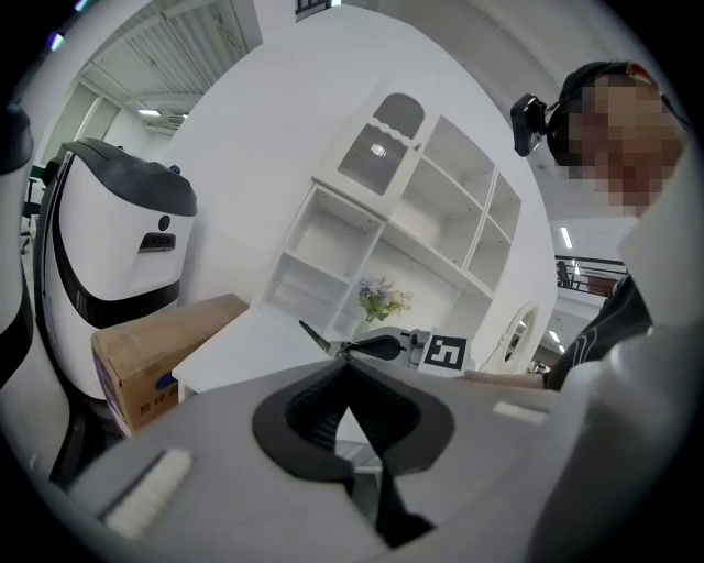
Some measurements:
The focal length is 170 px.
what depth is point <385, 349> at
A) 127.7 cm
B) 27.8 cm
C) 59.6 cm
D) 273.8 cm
B
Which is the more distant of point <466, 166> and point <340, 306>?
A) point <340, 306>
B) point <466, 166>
B
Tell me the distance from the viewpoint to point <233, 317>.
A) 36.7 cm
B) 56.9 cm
B
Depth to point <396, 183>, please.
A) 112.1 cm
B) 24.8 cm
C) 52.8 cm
C
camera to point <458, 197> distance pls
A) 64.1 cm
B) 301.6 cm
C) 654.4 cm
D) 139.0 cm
A
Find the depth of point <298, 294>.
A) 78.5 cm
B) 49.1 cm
A
